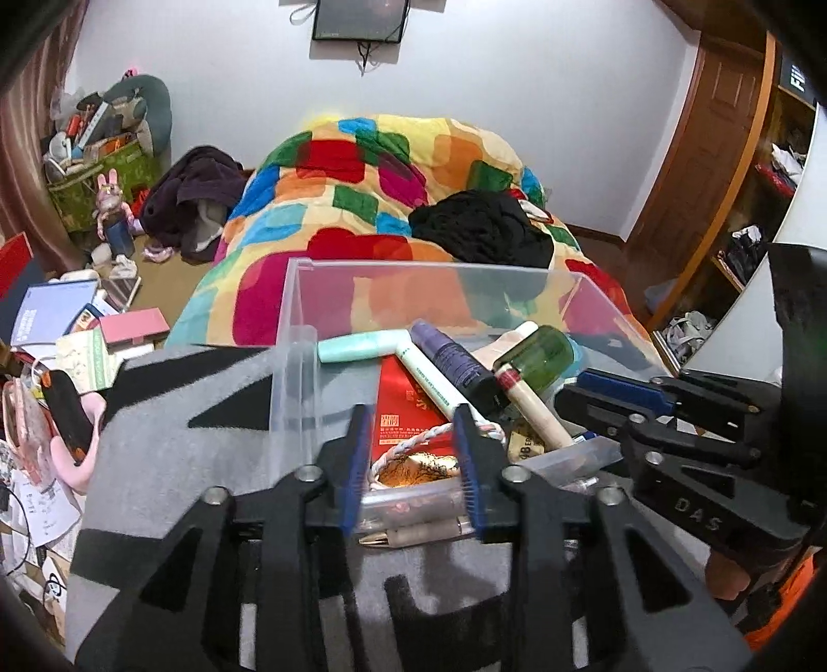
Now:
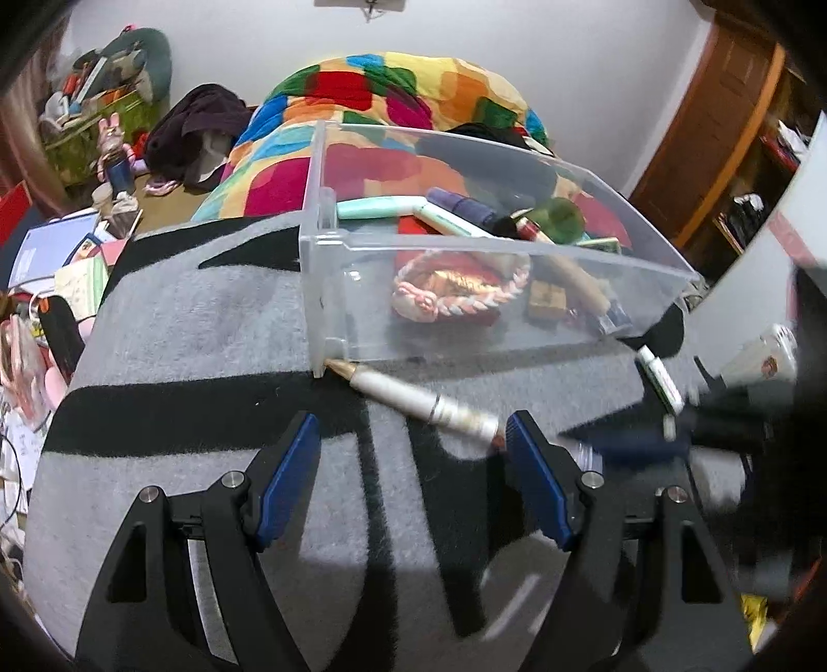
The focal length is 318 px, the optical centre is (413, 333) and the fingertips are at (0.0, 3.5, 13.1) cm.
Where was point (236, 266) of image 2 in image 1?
[224, 430]
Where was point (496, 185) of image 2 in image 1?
[486, 297]
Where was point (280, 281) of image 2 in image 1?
[265, 444]
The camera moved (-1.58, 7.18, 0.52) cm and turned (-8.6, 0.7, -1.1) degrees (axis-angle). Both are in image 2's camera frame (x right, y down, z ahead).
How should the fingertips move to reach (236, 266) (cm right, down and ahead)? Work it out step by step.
Match in image 1: (224, 430)
Lens distortion: too large to triangulate
Estimated depth ≈ 16.5 cm
Right of the camera ≈ -10.5 cm
Down from the camera ≈ -4.0 cm
Offset = (right, down, depth) - fingertips = (-10.5, -4.0, 16.5) - (0.0, 3.5, 13.1) = (-10.5, -7.5, 3.4) cm
Would closing now pinch that exact spot? no
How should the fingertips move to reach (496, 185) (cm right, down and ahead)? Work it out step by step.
Match in image 1: (486, 297)
Lens distortion: too large to triangulate
Estimated depth ≈ 25.1 cm
Right of the camera ≈ 7.2 cm
Down from the camera ≈ -13.0 cm
Offset = (right, down, depth) - fingertips = (7.2, -13.0, 25.1) - (0.0, 3.5, 13.1) = (7.2, -16.5, 12.0) cm
Would closing now pinch that exact spot? no
